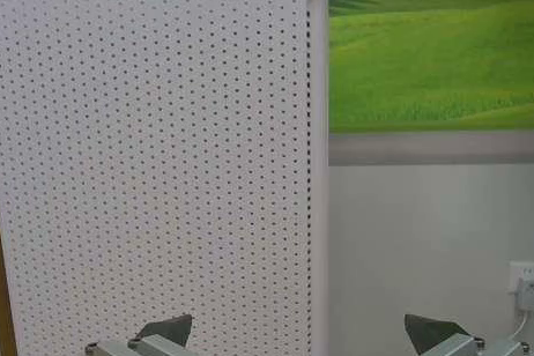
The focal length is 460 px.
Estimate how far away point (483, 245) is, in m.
1.185
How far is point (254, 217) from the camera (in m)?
0.698
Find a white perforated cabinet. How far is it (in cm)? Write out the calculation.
Location: (148, 201)
Edges: (0, 224), (326, 201)
Size in pixels = sqrt((326 - 0)**2 + (224 - 201)**2) = 327 px
True size ~ 54.1 cm
Distance from the camera = focal length * true size / size in pixels = 460 * 54.1 / 327 = 76.1 cm
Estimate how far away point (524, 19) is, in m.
1.055
